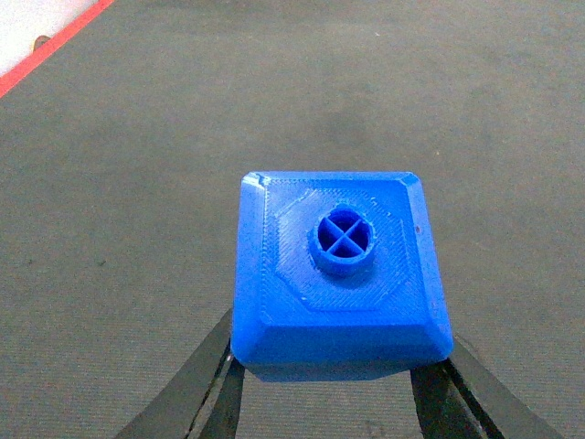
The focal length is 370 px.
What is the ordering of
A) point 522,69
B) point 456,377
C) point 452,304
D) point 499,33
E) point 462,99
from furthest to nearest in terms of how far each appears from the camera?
point 499,33 > point 522,69 > point 462,99 > point 452,304 > point 456,377

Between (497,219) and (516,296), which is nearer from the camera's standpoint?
(516,296)

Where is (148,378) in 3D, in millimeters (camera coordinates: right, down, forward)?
(-115, 113, 276)

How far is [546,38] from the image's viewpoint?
744mm

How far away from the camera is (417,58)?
2.202 ft

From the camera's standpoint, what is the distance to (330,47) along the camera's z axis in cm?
70.3

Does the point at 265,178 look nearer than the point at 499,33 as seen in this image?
Yes

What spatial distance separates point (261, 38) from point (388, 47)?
0.249 m

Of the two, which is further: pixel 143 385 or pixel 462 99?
pixel 462 99

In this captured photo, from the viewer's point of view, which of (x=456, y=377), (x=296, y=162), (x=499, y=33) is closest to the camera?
(x=456, y=377)

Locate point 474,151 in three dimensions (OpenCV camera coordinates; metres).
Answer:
(0.225, -0.101, 0.476)

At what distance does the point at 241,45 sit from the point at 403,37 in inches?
12.70

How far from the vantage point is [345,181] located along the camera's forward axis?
0.276 ft

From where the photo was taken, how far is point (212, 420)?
6.6cm

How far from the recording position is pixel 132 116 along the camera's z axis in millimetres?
529

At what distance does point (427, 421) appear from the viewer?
8.1 centimetres

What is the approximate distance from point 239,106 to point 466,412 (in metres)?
0.540

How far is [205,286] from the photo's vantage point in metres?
0.332

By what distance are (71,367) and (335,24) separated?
2.563 ft

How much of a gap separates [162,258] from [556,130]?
542 millimetres

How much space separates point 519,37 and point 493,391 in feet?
2.942

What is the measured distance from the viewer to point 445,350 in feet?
0.248

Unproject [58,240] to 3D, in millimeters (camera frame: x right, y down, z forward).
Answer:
(-243, 11, 368)
